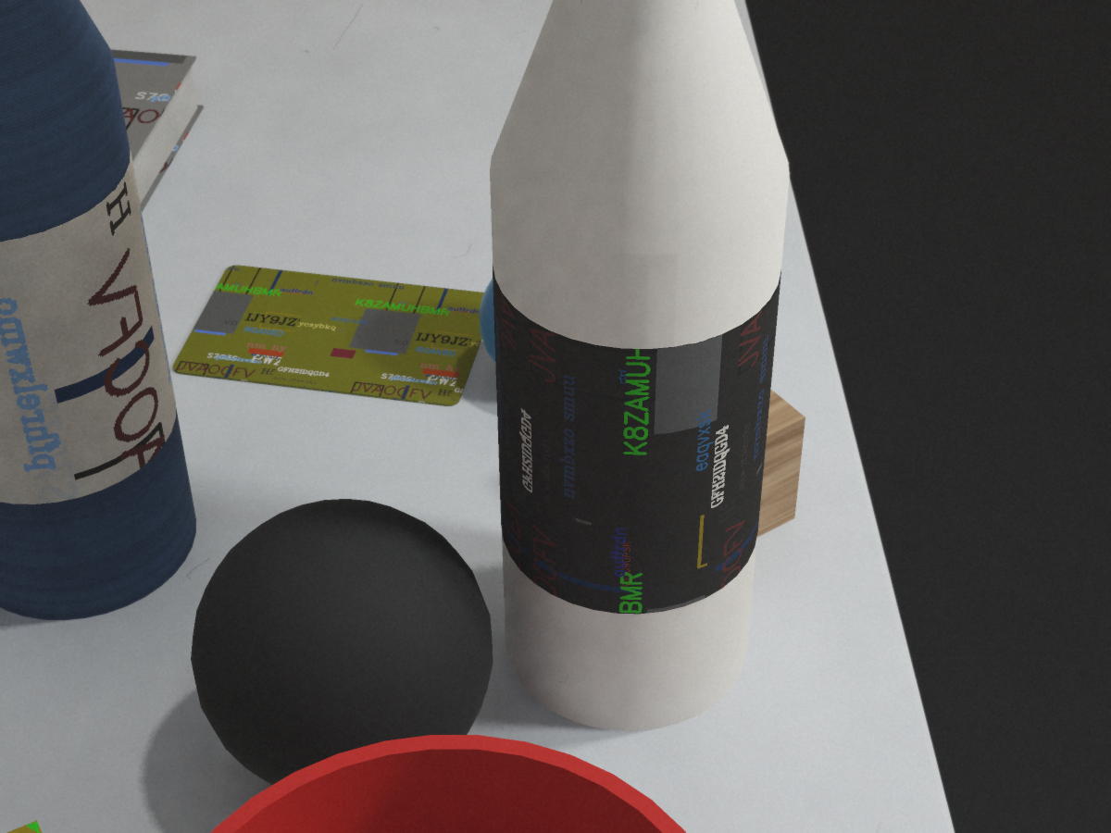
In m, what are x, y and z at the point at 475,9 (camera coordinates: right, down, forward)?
(-0.030, -0.155, 0.711)

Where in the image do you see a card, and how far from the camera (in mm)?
[336,335], 557 mm

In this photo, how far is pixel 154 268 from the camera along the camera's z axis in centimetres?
58.4

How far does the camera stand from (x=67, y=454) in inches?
17.18

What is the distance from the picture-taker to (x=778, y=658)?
45.9 centimetres

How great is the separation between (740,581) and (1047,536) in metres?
1.189

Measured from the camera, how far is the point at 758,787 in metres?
0.429

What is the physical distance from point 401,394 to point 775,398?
0.115 meters

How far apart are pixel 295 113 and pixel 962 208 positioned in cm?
137.4

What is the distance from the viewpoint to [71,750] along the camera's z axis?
438 mm

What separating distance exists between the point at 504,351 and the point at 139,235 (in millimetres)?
97

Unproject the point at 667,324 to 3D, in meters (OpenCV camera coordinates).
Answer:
(0.022, -0.018, 0.364)

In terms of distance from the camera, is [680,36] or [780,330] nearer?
[680,36]

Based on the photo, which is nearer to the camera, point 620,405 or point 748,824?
point 620,405

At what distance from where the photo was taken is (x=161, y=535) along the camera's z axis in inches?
18.54

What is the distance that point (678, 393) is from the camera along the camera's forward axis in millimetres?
376

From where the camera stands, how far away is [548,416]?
386mm

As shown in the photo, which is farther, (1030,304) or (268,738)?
(1030,304)
